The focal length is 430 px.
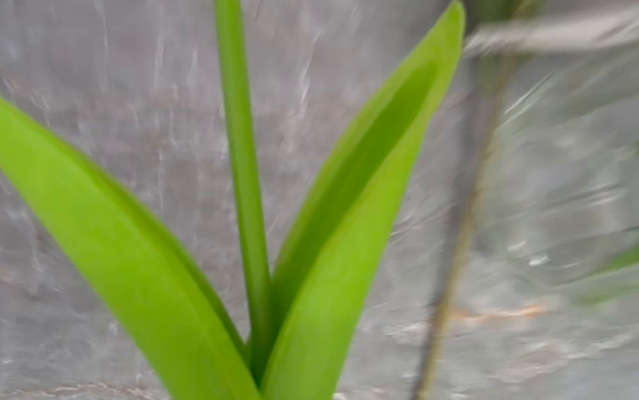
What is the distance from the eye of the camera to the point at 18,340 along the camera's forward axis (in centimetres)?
16.0

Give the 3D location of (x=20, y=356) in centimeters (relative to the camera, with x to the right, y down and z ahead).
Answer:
(-12.4, 6.0, 15.9)

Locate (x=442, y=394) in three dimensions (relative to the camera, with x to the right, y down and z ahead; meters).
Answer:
(0.059, 0.089, 0.210)

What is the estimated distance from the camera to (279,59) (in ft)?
0.728

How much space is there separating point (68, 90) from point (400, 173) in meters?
0.167

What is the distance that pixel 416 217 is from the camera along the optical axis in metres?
0.225

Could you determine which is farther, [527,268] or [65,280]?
[527,268]

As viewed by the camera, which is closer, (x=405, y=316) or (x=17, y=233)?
(x=17, y=233)

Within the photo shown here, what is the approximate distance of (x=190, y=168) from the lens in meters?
0.197

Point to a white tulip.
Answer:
(237, 116)

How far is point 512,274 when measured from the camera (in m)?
0.234

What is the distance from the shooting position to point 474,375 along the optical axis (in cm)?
21.7

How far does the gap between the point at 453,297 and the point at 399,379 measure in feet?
0.154

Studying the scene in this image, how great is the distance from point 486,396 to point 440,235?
0.254ft

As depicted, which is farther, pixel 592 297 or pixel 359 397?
pixel 592 297

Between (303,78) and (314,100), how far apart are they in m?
0.012

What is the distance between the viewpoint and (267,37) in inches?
8.76

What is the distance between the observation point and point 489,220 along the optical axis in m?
0.237
